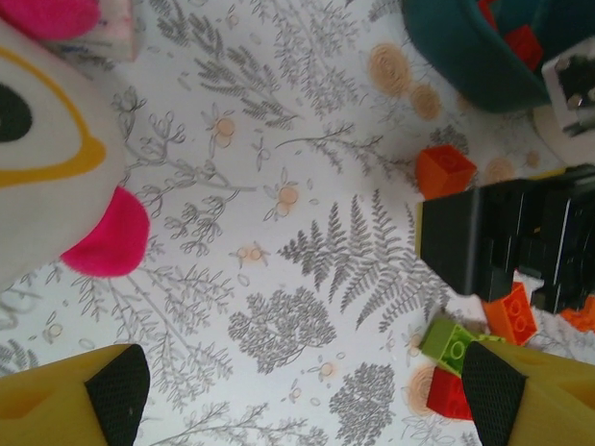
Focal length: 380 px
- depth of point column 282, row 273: 24.3 centimetres.
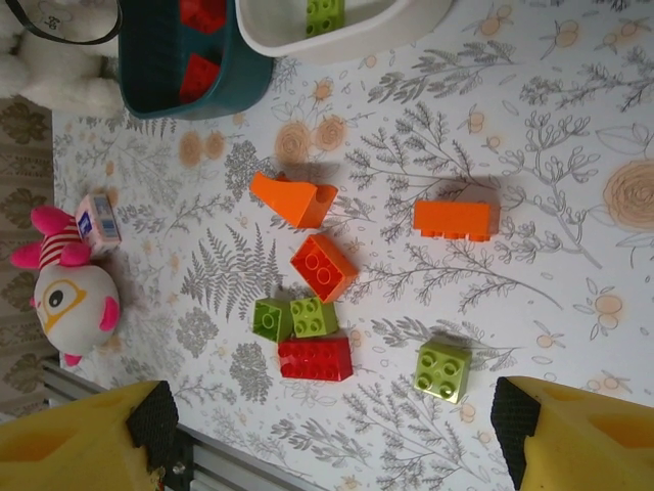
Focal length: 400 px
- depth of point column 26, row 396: 67.8 centimetres.
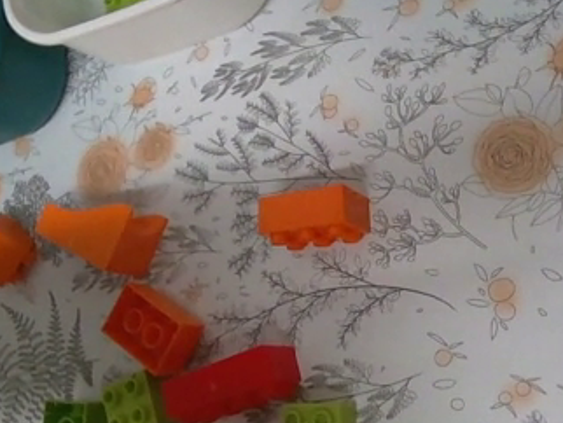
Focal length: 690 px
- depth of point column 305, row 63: 39.3 centimetres.
